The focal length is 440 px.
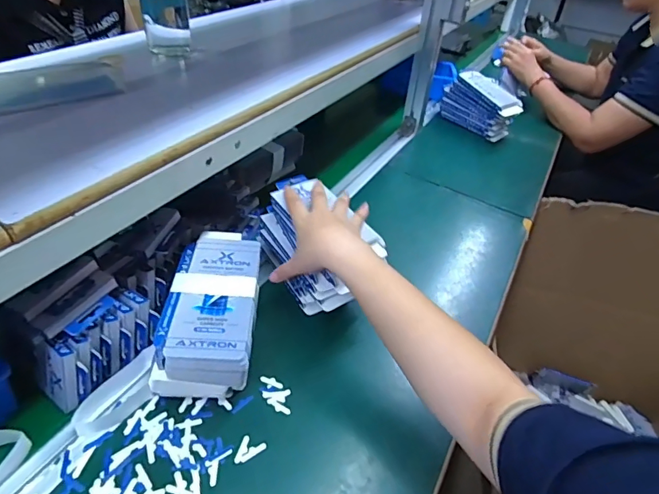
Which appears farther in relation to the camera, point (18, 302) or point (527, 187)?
point (527, 187)

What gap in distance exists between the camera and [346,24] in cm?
101.9

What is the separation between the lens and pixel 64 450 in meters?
0.444

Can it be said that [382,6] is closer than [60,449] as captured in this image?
No

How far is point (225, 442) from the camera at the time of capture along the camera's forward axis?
457 millimetres

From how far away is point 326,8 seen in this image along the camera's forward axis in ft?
3.225

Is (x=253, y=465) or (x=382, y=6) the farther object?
(x=382, y=6)

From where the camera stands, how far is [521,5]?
164.5 cm

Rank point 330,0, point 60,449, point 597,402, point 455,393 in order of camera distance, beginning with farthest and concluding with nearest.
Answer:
point 597,402, point 330,0, point 60,449, point 455,393

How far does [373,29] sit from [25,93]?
0.796 meters

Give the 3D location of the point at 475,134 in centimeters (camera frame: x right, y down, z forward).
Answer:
(34.5, -26.6, 101.1)

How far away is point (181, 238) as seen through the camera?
570 millimetres

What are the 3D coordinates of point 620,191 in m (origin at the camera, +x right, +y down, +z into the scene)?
(0.816, -0.157, 1.195)

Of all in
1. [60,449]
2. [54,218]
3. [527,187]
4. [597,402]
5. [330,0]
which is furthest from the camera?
[597,402]

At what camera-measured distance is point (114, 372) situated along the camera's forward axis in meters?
0.485

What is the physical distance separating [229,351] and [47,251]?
0.183 metres

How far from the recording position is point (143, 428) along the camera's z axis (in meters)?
0.460

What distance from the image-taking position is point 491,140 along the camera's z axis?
0.994 m

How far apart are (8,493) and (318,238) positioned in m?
0.354

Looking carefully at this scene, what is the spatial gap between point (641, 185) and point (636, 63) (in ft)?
1.038

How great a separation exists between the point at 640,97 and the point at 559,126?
19.0 centimetres

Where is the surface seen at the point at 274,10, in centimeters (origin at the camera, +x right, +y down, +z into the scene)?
(-12.3, -53.9, 97.6)

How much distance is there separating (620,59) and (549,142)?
0.318 metres
